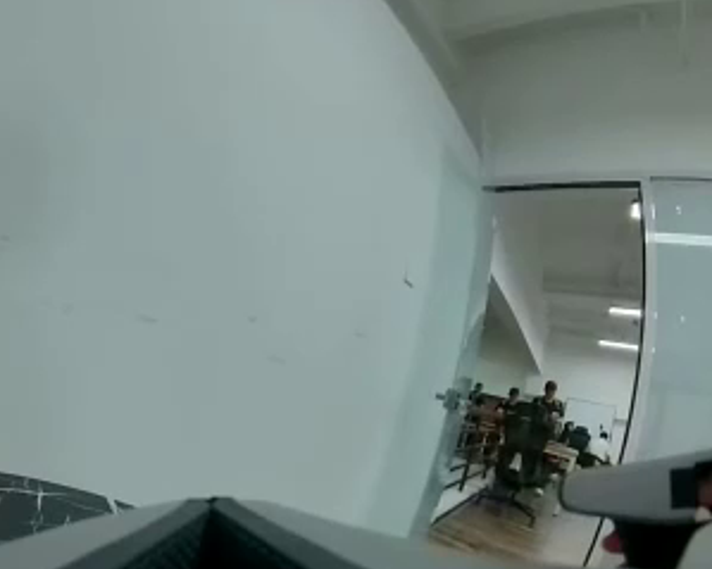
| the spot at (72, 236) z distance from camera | 41.9 cm |
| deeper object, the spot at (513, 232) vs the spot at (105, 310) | the spot at (513, 232) |
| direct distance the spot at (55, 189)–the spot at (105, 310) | 20.8 cm |
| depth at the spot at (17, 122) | 34.1 cm |
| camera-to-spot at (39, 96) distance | 36.6 cm |
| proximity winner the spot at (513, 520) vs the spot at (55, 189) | the spot at (55, 189) |
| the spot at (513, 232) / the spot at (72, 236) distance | 329.2 cm |
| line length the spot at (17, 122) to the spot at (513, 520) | 423.9 cm |
